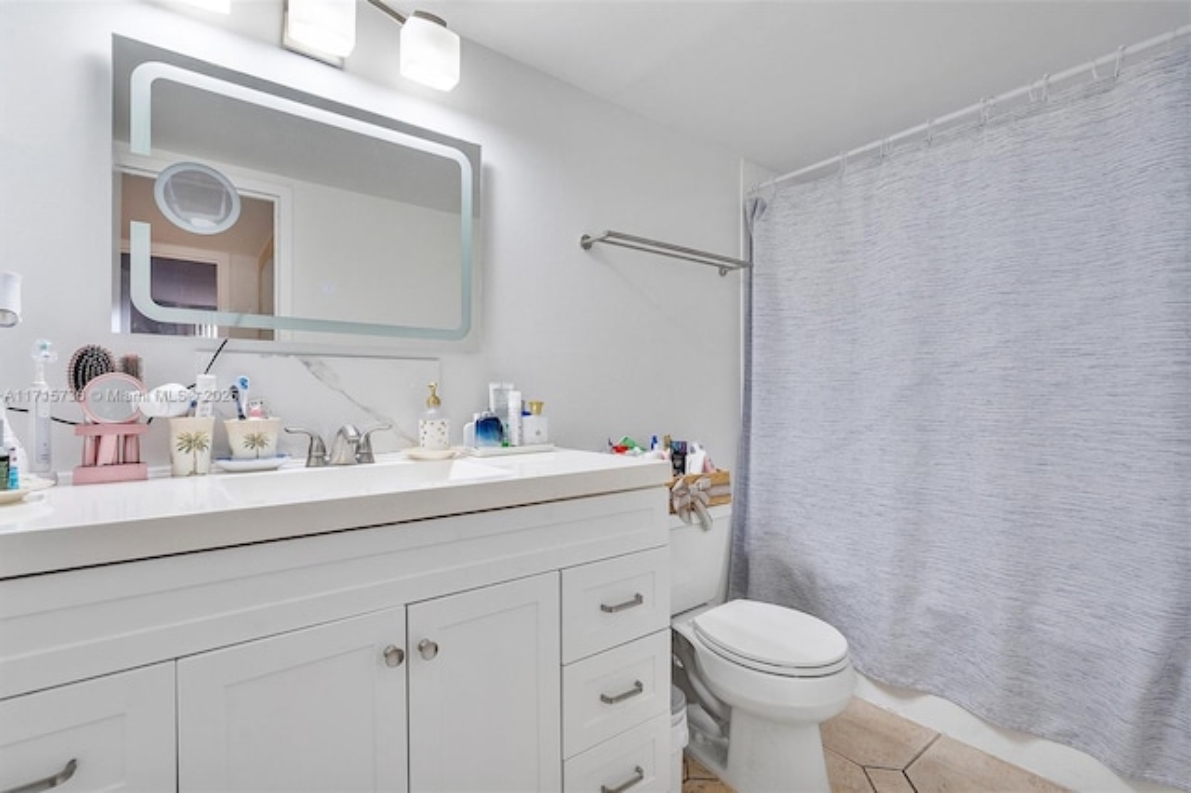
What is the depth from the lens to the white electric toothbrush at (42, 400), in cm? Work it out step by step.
Edge pixels: (39, 340), (40, 477)
True span parallel to the image plane ≈ 25.4 cm
Span in pixels = sqrt((40 - 39)^2 + (477 - 340)^2) = 137 px
Focal length ≈ 560 px
Distance = focal length * true span / span in pixels = 560 * 25.4 / 137 = 103.8 cm
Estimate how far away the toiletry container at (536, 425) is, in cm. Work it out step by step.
Edge pixels: (533, 400), (535, 445)
True span parallel to the image plane ≈ 13.2 cm
Span in pixels = sqrt((535 - 533)^2 + (445 - 400)^2) = 45 px
Distance = focal length * true span / span in pixels = 560 * 13.2 / 45 = 164.3 cm
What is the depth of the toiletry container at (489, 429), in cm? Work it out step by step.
Edge pixels: (490, 410), (490, 447)
True span parallel to the image plane ≈ 10.5 cm
Span in pixels = 447 - 410 = 37 px
Distance = focal length * true span / span in pixels = 560 * 10.5 / 37 = 158.9 cm
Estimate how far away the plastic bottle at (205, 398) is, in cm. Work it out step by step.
Edge pixels: (206, 374), (205, 417)
True span parallel to the image plane ≈ 9.1 cm
Span in pixels = sqrt((206 - 205)^2 + (417 - 374)^2) = 43 px
Distance = focal length * true span / span in pixels = 560 * 9.1 / 43 = 118.5 cm
